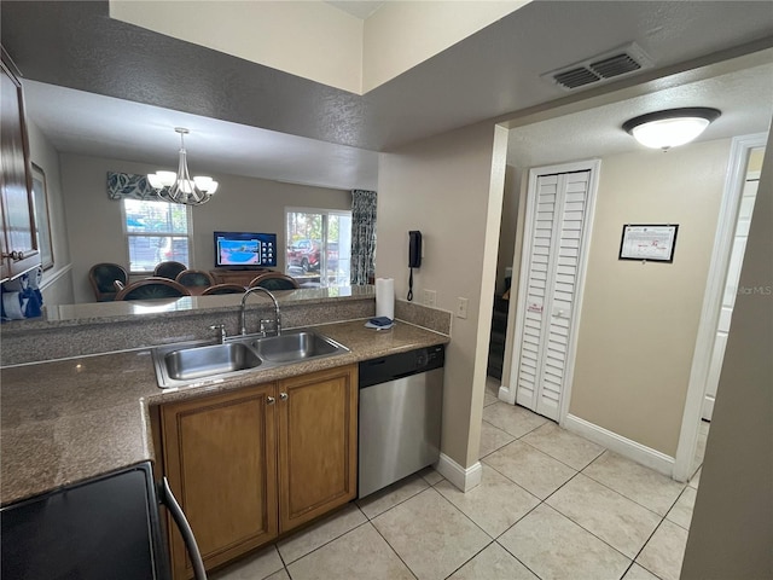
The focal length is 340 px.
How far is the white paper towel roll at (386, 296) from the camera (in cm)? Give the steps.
Edge pixels: (389, 278), (389, 319)
Real size: about 28.5 cm
Apparent size = 319 - 278 = 41 px
Depth = focal length * real size / apparent size = 340 * 28.5 / 41 = 236.3 cm
